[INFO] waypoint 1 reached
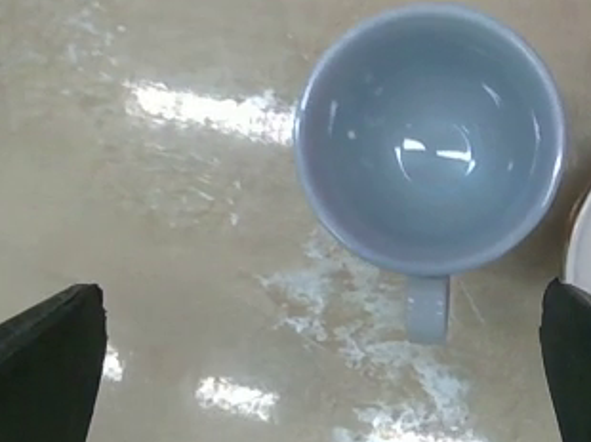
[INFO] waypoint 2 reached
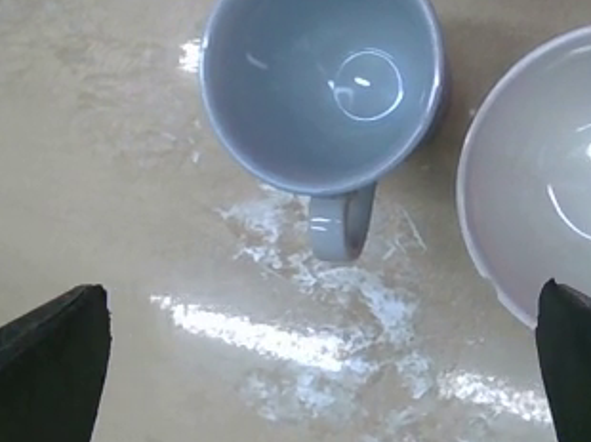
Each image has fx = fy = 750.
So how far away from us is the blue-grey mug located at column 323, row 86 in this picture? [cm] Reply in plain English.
32.1 cm.
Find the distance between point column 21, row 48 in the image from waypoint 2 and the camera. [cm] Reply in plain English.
About 40.0 cm.
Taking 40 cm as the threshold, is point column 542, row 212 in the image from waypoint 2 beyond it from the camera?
No.
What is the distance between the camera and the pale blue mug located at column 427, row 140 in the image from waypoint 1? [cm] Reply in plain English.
Close to 30.9 cm.
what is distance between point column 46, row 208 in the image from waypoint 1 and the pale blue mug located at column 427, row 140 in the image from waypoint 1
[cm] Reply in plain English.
Somewhere around 18.8 cm.
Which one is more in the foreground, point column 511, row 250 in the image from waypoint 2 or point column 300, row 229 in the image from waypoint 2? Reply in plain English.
Should be point column 511, row 250 in the image from waypoint 2.
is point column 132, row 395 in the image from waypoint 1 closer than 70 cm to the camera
Yes.
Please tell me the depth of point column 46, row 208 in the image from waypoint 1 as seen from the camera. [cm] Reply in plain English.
36.9 cm from the camera.
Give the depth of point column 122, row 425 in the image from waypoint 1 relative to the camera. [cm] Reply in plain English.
36.1 cm, roughly.
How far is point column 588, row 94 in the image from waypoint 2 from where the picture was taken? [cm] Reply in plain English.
Around 28.4 cm.
